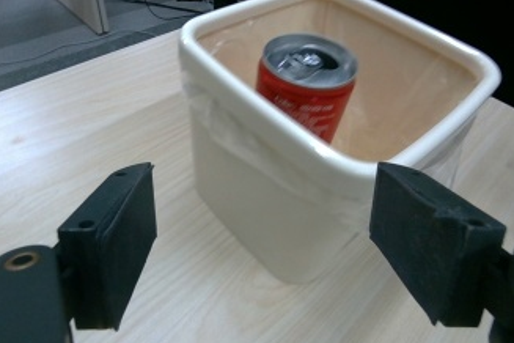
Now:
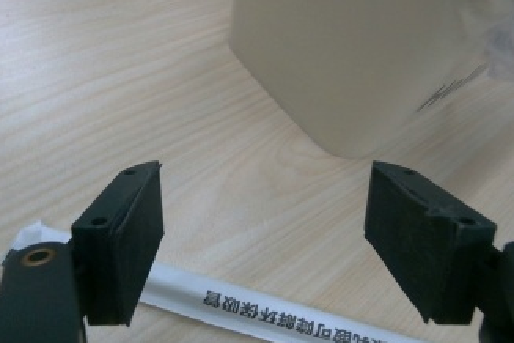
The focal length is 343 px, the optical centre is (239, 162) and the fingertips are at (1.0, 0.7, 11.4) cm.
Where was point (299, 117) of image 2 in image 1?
[256, 254]
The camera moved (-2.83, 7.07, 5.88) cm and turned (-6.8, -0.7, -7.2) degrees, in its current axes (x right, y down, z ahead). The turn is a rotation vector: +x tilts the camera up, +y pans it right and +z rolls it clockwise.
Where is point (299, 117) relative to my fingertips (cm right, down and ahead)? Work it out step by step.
Match in image 1: (256, 254)
Lens distortion: small
Corrected for the turn = (256, 254) rotated by (6.8, 0.7, 7.2) degrees = (251, 213)
Disparity in y = 213 - 117 = 96 px
Pixels from centre = 213 - 162 = 51 px
Depth = (focal length * move down - pixels from centre * move ahead) / disparity = (343 * 7.07 - 51 * 5.88) / 96 = (2425.01 - 299.88) / 96 = 2125.13 / 96 = 22.1 cm
Right of the camera = (x - centre x) * depth / focal length = (299 - 239) * 22.1 / 343 = 3.9 cm
Down from the camera = (y - centre y) * depth / focal length = (117 - 162) * 22.1 / 343 = -2.9 cm
Offset = (right, down, depth) - fingertips = (3.9, -2.9, 22.1) - (1.0, 0.7, 11.4) = (2.9, -3.6, 10.7) cm
Between the fingers? no
